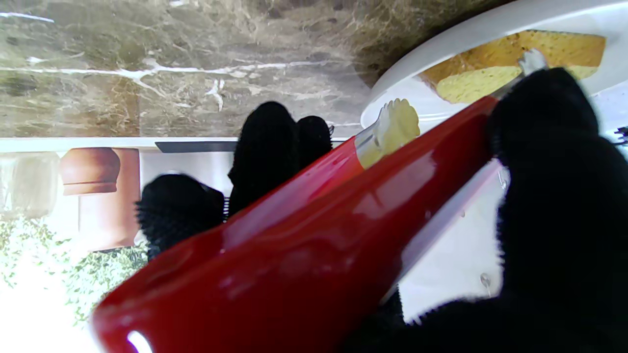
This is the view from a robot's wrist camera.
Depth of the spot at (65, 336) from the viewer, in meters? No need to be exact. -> ~0.38 m
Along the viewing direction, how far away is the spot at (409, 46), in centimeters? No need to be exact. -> ~23 cm
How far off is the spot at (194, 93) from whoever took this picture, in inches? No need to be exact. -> ~11 in
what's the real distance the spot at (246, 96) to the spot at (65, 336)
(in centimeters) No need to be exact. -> ~44 cm
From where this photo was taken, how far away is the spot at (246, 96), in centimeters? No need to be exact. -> ~29 cm
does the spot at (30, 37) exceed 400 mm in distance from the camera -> no
